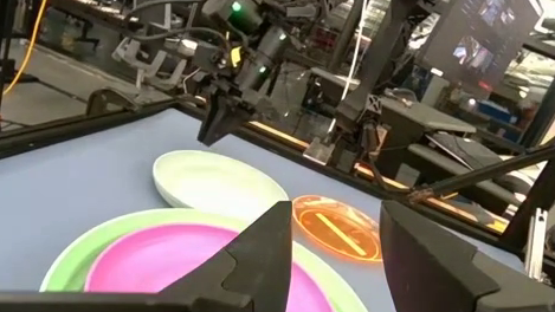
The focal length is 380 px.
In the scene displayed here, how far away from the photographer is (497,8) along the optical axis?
104.4 cm

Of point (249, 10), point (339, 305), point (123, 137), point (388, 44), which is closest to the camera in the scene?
point (339, 305)

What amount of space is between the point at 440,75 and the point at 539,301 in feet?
3.710

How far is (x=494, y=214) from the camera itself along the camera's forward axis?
3.210 feet

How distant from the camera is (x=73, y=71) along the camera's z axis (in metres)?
3.458

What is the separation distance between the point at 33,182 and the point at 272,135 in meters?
0.484

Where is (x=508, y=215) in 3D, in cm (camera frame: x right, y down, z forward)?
(60.4, 15.7, 96.7)

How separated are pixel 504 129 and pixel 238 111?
11.293 feet

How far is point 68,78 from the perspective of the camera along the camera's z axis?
3.255 meters

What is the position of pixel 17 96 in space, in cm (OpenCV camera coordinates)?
(-171.1, -39.5, 259.8)

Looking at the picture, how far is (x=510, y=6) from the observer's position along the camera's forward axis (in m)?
1.080

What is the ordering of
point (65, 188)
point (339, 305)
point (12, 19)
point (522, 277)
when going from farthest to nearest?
point (12, 19) > point (65, 188) > point (339, 305) > point (522, 277)

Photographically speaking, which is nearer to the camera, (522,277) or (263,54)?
(522,277)

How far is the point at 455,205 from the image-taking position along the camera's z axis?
0.889m

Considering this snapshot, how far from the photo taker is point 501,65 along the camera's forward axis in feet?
4.129

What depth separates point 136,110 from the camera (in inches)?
26.02

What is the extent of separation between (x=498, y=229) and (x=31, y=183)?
0.827 m

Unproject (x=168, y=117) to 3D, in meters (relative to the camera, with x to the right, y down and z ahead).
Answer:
(-0.203, -0.073, 0.732)

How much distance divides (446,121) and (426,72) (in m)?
0.186

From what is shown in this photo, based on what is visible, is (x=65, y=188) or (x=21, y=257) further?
(x=65, y=188)

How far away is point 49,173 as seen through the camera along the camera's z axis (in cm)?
42.9

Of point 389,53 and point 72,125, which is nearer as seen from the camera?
point 72,125

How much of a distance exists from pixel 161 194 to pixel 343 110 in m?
0.405
